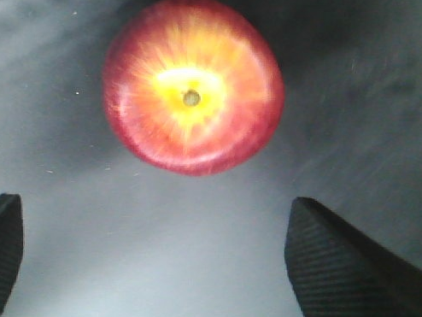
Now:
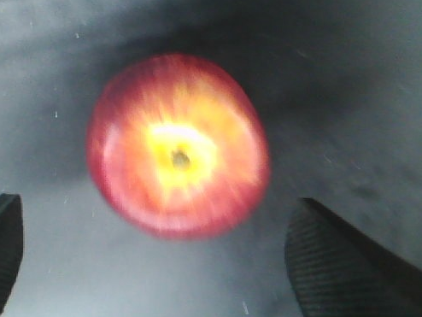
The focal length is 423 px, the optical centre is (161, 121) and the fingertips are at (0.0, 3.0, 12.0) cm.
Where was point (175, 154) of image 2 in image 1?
[185, 93]
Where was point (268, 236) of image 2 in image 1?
[309, 156]
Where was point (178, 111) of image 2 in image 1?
[177, 52]
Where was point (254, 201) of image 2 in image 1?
[269, 115]
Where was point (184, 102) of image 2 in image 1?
[179, 42]
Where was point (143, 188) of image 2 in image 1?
[163, 131]
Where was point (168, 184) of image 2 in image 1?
[185, 123]
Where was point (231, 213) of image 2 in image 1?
[250, 133]
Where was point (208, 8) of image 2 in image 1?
out of view
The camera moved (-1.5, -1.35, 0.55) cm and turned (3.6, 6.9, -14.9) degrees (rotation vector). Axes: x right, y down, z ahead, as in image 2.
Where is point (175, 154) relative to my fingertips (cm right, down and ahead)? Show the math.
In image 1: (185, 93)
Lens distortion: small
With the camera's turn undone = (185, 93) rotated by (-3.6, -6.9, 14.9) degrees = (138, 120)
Shift in x = 138 − 175 = -37 px
Pixels from centre = 138 − 161 = -23 px
Depth = (focal length × move right − pixels from centre × move ahead) ÷ shift = (423 × (-1.5) − (-23) × 0.55) ÷ (-37) = (-634.5 − (-12.65)) ÷ (-37) = -621.85 ÷ (-37) = 16.8 cm
Right of the camera = (x − centre x) × depth ÷ focal length = (175 − 161) × 16.8 ÷ 423 = 0.6 cm
Down from the camera = (y − centre y) × depth ÷ focal length = (154 − 121) × 16.8 ÷ 423 = 1.3 cm
Offset = (right, down, depth) − fingertips = (0.6, 1.3, 16.8) − (0.0, 3.0, 12.0) = (0.6, -1.7, 4.8) cm
Between the fingers? no
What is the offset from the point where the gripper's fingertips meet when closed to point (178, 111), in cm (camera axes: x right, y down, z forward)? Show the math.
In image 1: (177, 52)
Lens distortion: small
With the camera's turn undone = (177, 52) rotated by (-3.6, -6.9, 14.9) degrees = (140, 79)
Shift in x = 140 − 178 = -38 px
Pixels from centre = 140 − 161 = -21 px
Depth = (focal length × move right − pixels from centre × move ahead) ÷ shift = (423 × (-1.5) − (-21) × 0.55) ÷ (-38) = (-634.5 − (-11.55)) ÷ (-38) = -622.95 ÷ (-38) = 16.4 cm
Right of the camera = (x − centre x) × depth ÷ focal length = (178 − 161) × 16.4 ÷ 423 = 0.7 cm
Down from the camera = (y − centre y) × depth ÷ focal length = (111 − 121) × 16.4 ÷ 423 = -0.4 cm
Offset = (right, down, depth) − fingertips = (0.7, -0.4, 16.4) − (0.0, 3.0, 12.0) = (0.7, -3.4, 4.4) cm
Between the fingers? no
